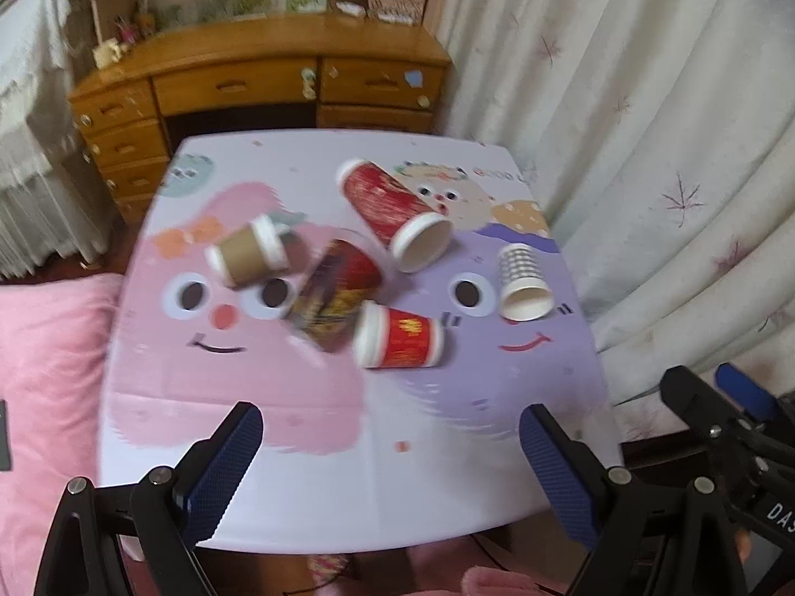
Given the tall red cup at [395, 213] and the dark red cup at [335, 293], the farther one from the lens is the tall red cup.
